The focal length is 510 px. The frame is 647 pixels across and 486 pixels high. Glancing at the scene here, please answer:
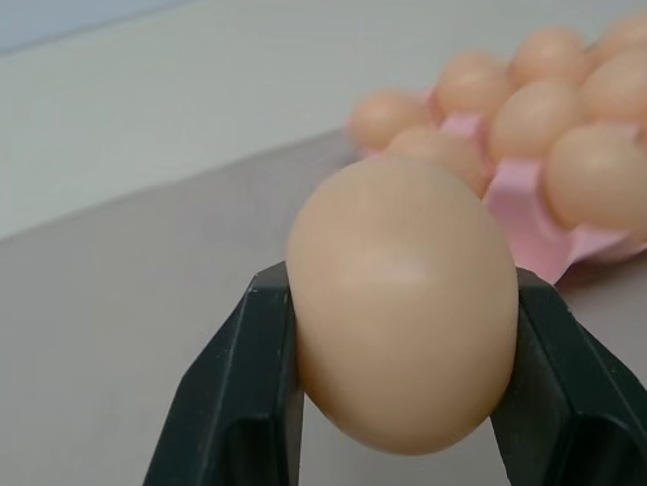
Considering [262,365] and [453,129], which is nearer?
[262,365]

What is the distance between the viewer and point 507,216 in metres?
0.195

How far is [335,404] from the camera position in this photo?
2.87 inches

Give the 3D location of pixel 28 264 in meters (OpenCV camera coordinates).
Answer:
(-0.150, 0.011, 0.259)

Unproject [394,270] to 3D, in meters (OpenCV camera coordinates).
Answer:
(0.010, 0.004, 0.070)

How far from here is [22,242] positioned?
0.275 meters

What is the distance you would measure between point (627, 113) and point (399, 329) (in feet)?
0.661

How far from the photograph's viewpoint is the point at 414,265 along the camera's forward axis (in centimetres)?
7.0

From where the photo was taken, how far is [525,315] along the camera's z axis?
0.243 feet

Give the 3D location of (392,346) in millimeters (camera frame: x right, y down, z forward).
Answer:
(9, 14, 68)

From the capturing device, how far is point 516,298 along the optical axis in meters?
0.075

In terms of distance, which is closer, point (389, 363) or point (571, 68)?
point (389, 363)

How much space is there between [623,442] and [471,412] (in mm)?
19

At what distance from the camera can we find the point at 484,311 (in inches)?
2.75

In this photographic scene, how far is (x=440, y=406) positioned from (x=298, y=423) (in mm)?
21

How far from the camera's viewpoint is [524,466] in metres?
0.069

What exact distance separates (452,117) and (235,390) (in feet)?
0.687

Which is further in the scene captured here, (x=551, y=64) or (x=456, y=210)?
(x=551, y=64)

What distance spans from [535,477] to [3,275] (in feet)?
0.883

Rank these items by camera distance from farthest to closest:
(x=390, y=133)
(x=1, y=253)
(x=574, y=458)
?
(x=1, y=253) → (x=390, y=133) → (x=574, y=458)

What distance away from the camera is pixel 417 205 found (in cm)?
7.7

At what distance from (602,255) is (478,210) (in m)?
0.119

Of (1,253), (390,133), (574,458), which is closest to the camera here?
(574,458)
